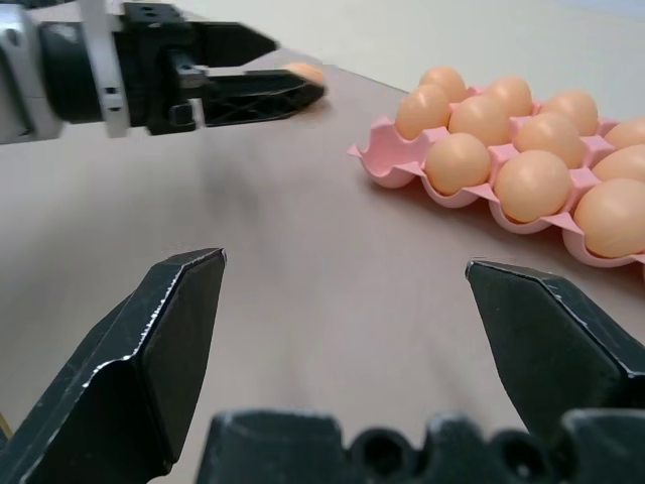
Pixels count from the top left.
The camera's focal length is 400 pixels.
1. From where this photo was taken, how far away is the spot at column 516, row 120, in m? Number only.
0.280
2. From where this photo was taken, how far away is the spot at column 446, row 388, in m? Number only.
0.183
3. From where this photo was taken, how far away is the spot at column 118, row 17, in m? Number only.
0.199
